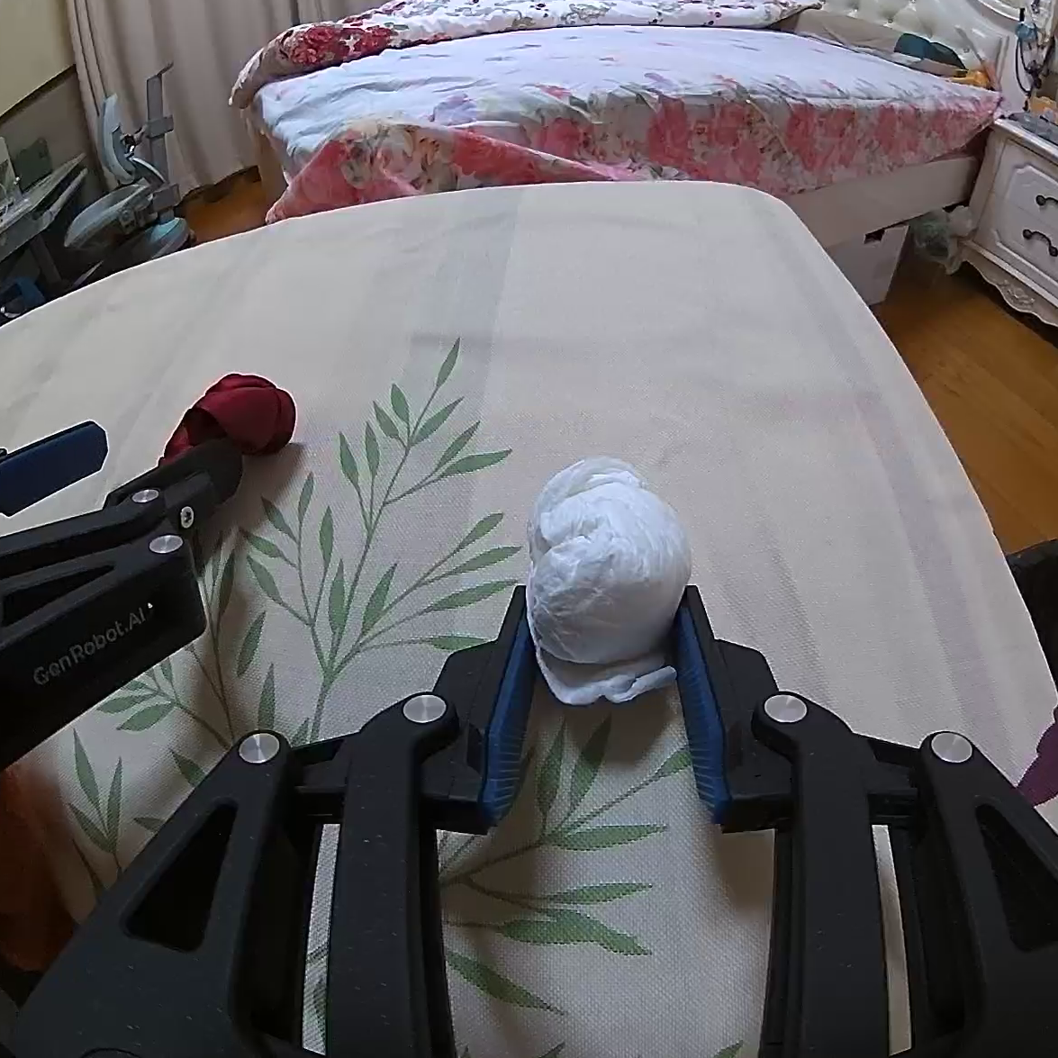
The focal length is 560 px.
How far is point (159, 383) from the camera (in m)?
0.183
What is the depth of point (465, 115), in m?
0.451
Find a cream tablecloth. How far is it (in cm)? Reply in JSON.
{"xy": [608, 339], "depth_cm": 19.0}
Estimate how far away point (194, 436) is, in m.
0.129
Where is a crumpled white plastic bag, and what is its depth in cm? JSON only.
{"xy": [608, 566], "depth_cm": 9.5}
